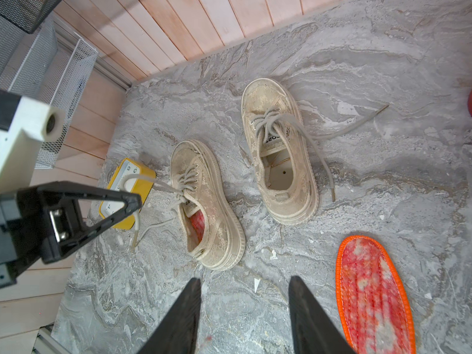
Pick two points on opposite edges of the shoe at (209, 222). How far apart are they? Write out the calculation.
Physical size ≈ 25.2 cm
Edge pixels: (182, 141), (225, 270)
Apparent size = √((225 - 182)² + (270 - 141)²) = 136 px
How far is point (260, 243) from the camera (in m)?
0.33
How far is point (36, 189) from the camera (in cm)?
16.4
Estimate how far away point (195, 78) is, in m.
0.54
